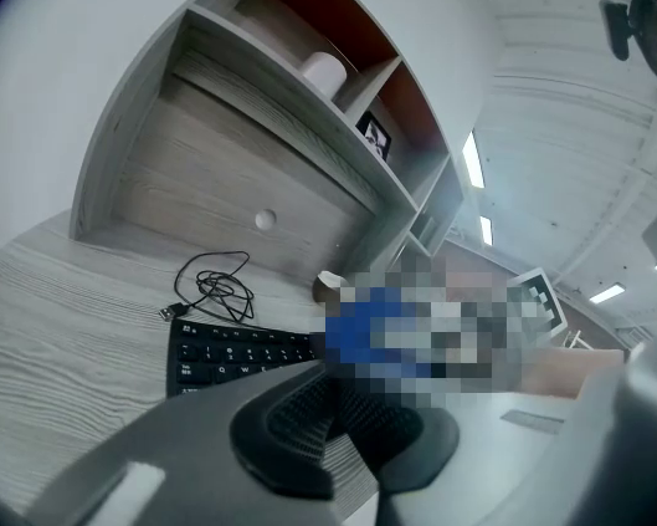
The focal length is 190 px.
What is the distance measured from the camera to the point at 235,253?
41.0 centimetres

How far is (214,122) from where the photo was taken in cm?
27.1

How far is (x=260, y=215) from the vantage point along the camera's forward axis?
0.409 m

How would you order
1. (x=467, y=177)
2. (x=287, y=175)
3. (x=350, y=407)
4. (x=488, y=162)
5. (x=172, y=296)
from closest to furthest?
(x=350, y=407) → (x=172, y=296) → (x=287, y=175) → (x=488, y=162) → (x=467, y=177)

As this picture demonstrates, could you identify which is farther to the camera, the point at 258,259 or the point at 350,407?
the point at 258,259

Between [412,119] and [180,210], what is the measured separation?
1.977 feet

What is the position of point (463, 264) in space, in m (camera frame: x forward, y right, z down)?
(4.363, 3.648, 0.010)

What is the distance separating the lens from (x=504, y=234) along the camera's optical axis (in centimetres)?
318.0

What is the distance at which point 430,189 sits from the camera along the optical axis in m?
0.472

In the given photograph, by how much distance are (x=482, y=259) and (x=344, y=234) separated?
536.8 cm

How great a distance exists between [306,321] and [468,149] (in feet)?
8.110

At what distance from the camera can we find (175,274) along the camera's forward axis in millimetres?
233

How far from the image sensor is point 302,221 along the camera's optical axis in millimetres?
474

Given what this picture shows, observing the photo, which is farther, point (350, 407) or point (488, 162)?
point (488, 162)

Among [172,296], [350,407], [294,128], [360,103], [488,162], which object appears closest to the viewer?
[350,407]

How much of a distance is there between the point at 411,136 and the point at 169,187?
638mm

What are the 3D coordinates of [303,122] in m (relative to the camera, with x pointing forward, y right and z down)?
(0.332, -0.052, -0.288)

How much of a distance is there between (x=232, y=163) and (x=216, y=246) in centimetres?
17.9

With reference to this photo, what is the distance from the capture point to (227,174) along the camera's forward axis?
1.090 ft

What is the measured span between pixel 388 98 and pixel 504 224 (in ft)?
14.016

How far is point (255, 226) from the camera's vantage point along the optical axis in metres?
0.414

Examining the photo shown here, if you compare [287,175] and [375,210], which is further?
[375,210]

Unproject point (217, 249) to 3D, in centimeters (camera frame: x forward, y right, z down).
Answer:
(38.4, -24.6, -3.2)
